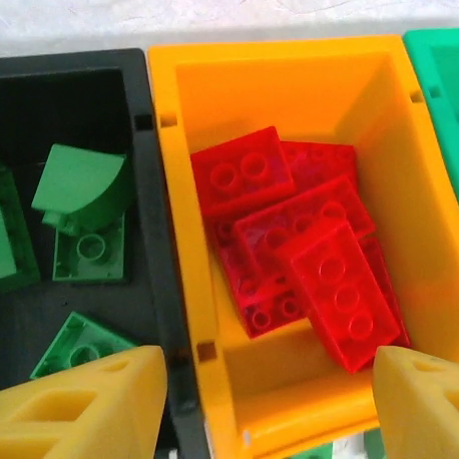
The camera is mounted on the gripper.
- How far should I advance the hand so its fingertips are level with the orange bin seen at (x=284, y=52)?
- 12.0 centimeters.
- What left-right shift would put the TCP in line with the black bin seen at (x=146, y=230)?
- Left by 4.4 centimeters.
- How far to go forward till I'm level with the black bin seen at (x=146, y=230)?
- 5.8 centimeters.
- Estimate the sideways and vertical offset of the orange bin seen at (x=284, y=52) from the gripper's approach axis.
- Right by 0.7 centimeters, up by 6.3 centimeters.
